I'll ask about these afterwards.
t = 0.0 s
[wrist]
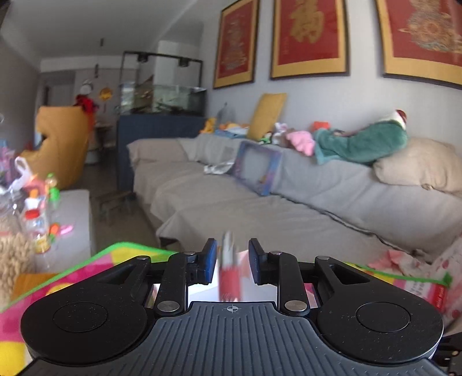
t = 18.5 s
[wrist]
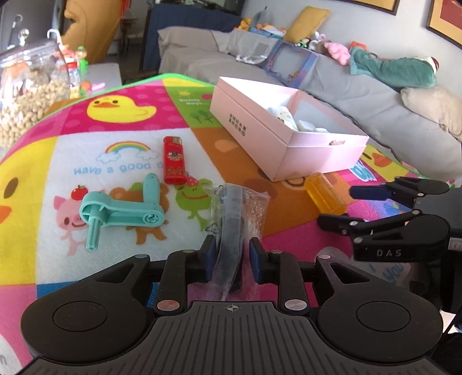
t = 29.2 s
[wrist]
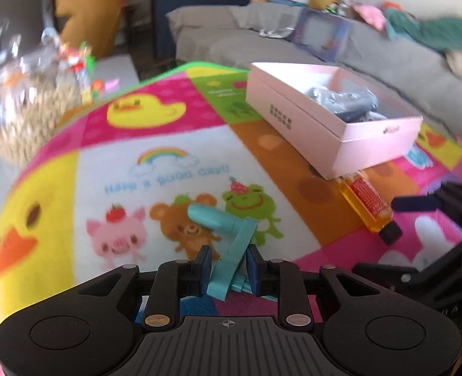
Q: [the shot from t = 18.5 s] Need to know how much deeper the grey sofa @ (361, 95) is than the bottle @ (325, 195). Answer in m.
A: ~0.66 metres.
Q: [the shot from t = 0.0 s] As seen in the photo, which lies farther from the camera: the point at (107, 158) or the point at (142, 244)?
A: The point at (107, 158).
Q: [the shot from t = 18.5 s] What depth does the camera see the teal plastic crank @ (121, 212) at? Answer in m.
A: ~0.16 metres.
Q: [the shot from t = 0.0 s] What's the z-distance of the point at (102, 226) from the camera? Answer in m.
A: ~1.48 metres.
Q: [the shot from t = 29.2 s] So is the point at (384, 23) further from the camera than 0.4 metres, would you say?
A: Yes.
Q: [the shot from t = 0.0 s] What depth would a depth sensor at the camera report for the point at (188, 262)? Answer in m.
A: ~0.09 metres.
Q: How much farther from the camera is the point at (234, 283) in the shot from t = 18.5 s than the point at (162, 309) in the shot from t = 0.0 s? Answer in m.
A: 0.06 metres.
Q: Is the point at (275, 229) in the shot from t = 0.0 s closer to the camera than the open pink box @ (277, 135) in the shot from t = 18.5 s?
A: No.
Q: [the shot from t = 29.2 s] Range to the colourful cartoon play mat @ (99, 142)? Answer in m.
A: ~0.26 metres.
